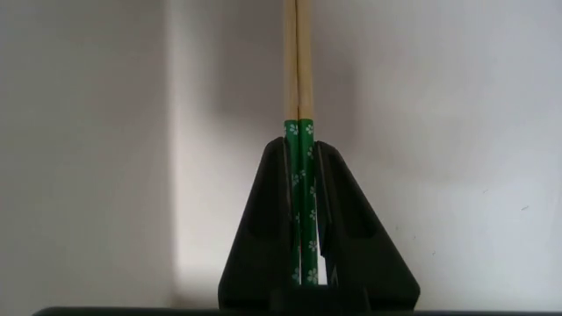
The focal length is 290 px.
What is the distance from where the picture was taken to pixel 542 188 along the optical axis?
18.1cm

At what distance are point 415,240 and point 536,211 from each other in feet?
0.25

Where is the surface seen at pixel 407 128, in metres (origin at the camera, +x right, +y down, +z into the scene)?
(0.084, -0.019, 0.188)

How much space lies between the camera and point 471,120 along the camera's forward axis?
0.18 m

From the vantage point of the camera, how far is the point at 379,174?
0.635 ft

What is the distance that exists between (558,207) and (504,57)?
0.10 metres

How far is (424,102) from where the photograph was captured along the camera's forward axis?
183 millimetres

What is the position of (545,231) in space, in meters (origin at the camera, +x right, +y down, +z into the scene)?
(0.172, 0.048, 0.184)

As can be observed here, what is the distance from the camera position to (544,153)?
0.18m

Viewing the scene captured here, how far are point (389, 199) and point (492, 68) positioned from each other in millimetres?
102

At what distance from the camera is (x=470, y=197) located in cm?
18.9

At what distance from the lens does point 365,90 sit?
0.597 ft

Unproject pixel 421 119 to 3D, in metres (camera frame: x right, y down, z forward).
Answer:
(0.092, -0.024, 0.186)

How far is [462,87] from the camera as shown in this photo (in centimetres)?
17.8

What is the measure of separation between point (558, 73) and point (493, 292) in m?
0.15

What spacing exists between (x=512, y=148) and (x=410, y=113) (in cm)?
6.8

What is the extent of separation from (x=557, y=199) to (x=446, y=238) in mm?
70

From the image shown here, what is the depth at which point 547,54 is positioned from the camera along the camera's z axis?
0.556 feet
